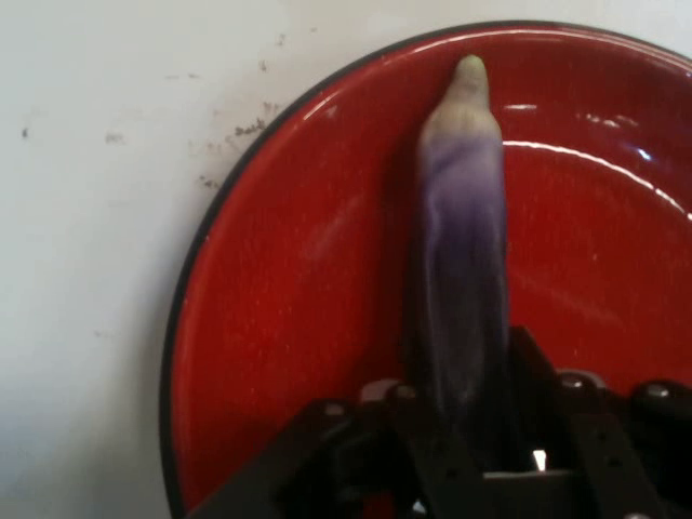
[request] Depth to the spot at (190,130), please.
[reply] about 9.2 inches
[request] What depth would a depth sensor at the camera report for the spot at (44,88)?
[reply] about 9.0 inches
[request] For this image, determine the depth of the spot at (214,253).
[reply] about 7.2 inches
[request] Tell me the distance between the spot at (214,253) and the spot at (344,420).
[reply] about 2.8 inches
[request] How do the spot at (344,420) and the spot at (362,274) compare, which is closer to the camera?
[reply] the spot at (344,420)
[request] Quick one: depth of the spot at (302,434)?
[reply] about 5.0 inches
